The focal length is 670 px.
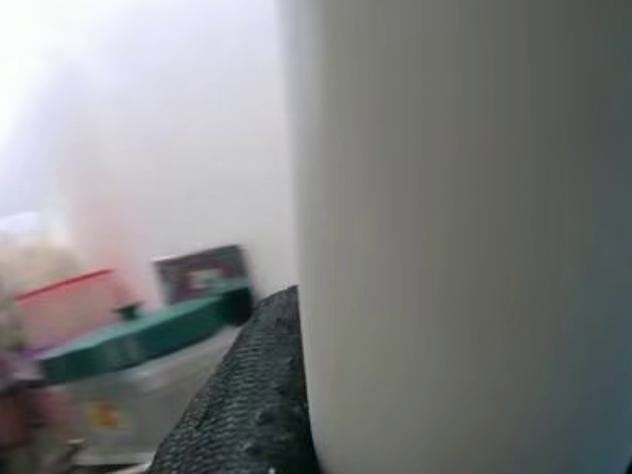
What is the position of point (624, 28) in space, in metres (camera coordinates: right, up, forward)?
(0.023, 0.015, 0.046)

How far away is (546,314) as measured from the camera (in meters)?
0.058

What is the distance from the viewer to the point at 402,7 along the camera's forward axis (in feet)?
0.169

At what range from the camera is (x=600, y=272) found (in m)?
0.056

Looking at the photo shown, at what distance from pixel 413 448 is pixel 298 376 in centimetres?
1.6

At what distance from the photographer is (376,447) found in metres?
0.059

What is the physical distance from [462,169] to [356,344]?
18 millimetres

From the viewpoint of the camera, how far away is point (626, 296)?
0.189 ft

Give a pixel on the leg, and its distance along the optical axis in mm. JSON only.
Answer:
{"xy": [510, 226], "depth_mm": 56}

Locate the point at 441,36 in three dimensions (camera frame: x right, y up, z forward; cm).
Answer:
(1.0, 1.6, 5.1)

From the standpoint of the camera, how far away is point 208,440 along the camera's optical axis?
6.2 cm

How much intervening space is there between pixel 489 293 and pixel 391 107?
0.019 m

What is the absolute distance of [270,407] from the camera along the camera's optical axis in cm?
6.4

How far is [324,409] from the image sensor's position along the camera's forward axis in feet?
0.202
